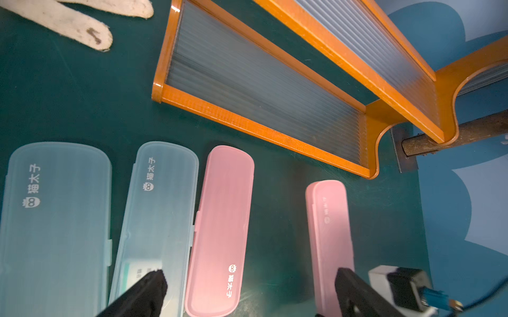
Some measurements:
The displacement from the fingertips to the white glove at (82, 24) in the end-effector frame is 20 cm to the left, 14 cm up and 20 cm forward.
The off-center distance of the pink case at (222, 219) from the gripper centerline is 4 cm to the left.
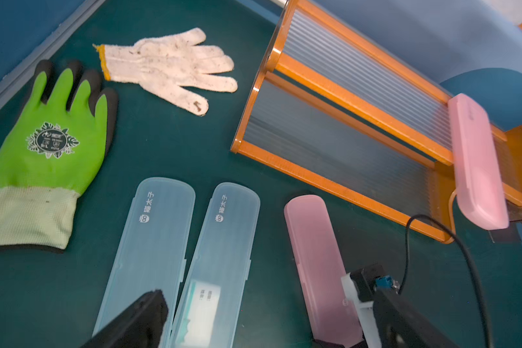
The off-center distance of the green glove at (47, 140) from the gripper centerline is 27 cm to the left.
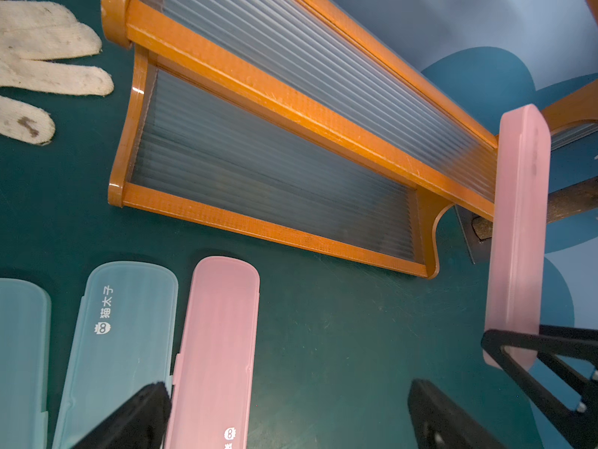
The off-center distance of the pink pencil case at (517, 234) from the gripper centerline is 19 cm to the right.
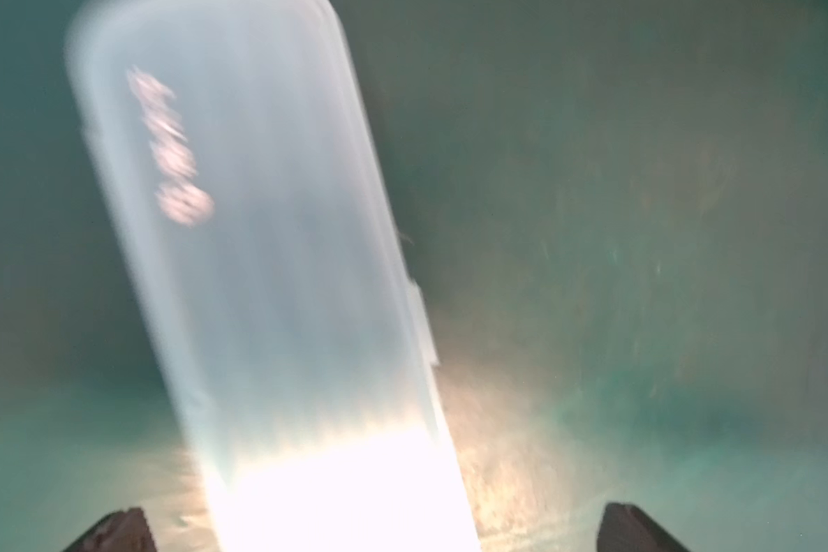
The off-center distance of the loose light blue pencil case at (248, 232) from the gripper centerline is 4 cm to the left.
